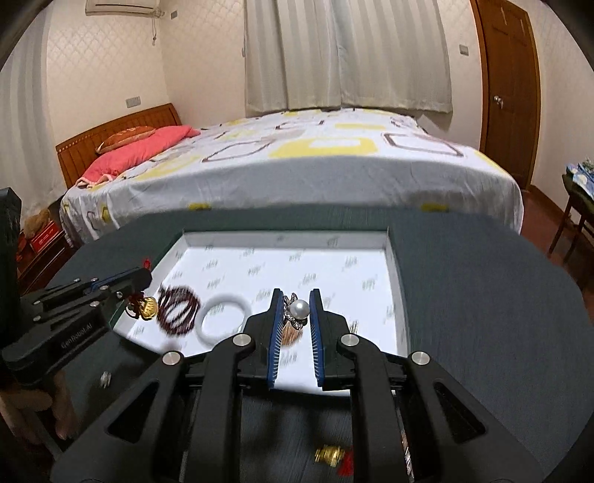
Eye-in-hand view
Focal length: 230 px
Prompt: What's the range from the camera to the surface at (428, 71)? Use cm. Return JSON.
Response: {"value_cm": 116}

Prompt: What's the range from the camera to the surface at (433, 302)? Use cm. Return JSON.
Response: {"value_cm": 22}

Prompt: What's the range from the camera to the surface at (133, 99)? Use cm. Return JSON.
Response: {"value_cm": 134}

Prompt: What's the range from the camera to the surface at (391, 68)? Use cm. Return JSON.
Response: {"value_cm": 122}

Prompt: What's the range from the camera to the surface at (365, 54)? Use cm. Return JSON.
Response: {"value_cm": 121}

Prompt: What's the range from the camera to the surface at (241, 130)? Use cm. Return JSON.
Response: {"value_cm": 109}

